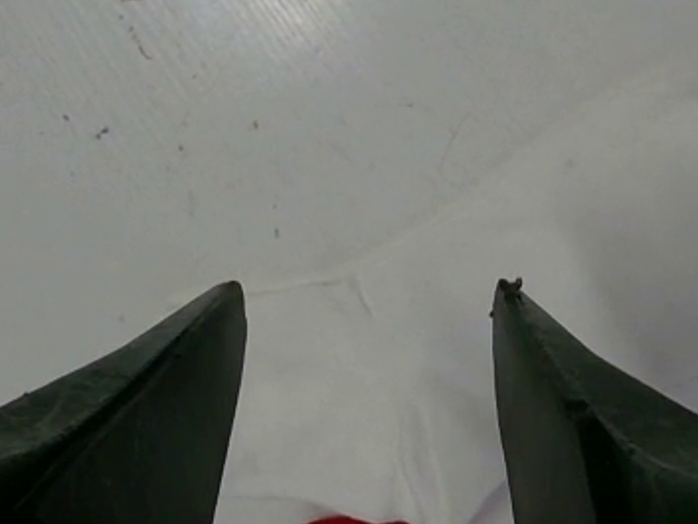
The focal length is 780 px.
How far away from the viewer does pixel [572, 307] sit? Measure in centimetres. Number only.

25.9

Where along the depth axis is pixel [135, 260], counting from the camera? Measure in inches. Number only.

12.1

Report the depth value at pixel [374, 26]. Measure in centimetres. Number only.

25.0

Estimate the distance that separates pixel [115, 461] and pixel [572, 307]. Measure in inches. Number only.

7.9

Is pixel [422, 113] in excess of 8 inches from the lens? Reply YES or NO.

YES

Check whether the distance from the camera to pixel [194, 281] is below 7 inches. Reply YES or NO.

NO

